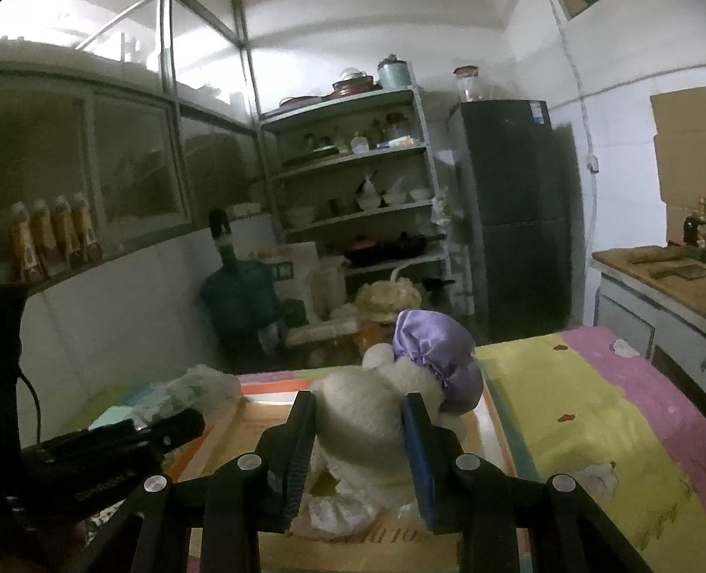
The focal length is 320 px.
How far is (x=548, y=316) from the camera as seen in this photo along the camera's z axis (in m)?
1.837

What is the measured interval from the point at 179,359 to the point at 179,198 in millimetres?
688

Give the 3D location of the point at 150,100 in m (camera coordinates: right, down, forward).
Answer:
(-0.809, -0.771, 0.937)

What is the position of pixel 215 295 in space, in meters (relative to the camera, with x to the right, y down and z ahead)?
(-0.472, 0.025, 1.033)

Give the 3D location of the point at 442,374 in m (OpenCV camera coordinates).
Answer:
(0.039, 0.038, 0.132)

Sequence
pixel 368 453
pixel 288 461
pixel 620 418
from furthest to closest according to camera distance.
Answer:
pixel 620 418, pixel 368 453, pixel 288 461

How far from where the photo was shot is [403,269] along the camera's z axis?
213.3cm

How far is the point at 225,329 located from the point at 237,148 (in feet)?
4.290

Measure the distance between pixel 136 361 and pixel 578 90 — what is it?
2360 mm

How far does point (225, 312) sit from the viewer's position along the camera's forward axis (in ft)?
3.432

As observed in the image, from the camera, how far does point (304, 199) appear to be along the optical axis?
2170mm

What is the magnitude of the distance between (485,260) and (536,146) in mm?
760

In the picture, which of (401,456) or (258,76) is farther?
(258,76)

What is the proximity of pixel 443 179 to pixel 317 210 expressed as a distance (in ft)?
2.948

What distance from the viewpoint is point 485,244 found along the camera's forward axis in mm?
1709

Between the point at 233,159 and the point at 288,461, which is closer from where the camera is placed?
the point at 288,461

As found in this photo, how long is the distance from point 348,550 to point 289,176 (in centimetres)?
204.4

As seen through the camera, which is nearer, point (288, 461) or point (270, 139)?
point (288, 461)

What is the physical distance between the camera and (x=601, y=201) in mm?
1389

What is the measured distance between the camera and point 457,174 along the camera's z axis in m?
2.024

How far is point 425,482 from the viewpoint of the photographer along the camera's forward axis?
0.221 ft

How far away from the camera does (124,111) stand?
811 mm

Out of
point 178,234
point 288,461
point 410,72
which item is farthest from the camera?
point 410,72
